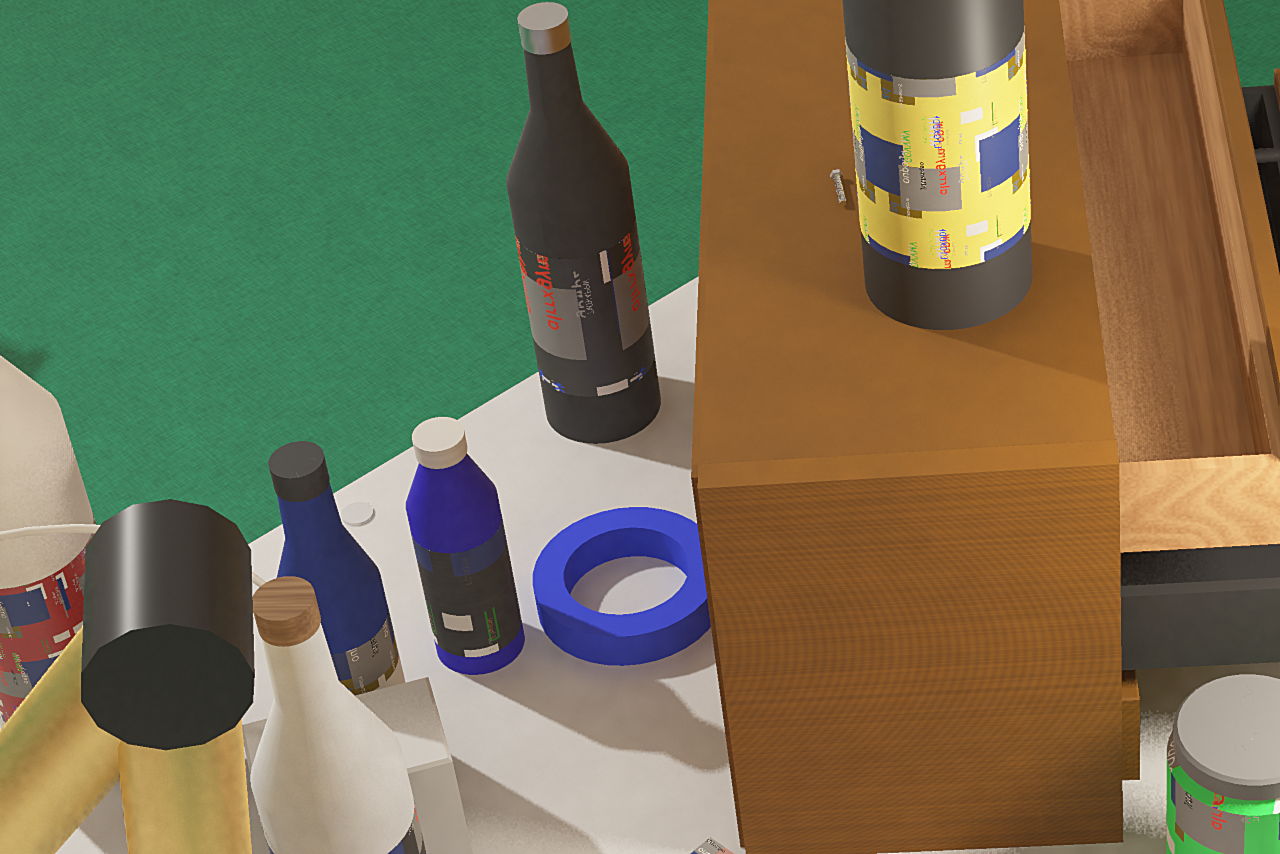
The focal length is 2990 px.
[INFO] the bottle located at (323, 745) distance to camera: 1.4 m
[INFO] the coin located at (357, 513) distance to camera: 1.9 m
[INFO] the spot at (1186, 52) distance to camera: 1.8 m
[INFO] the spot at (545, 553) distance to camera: 1.8 m
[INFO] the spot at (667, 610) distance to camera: 1.8 m
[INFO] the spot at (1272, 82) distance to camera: 3.5 m
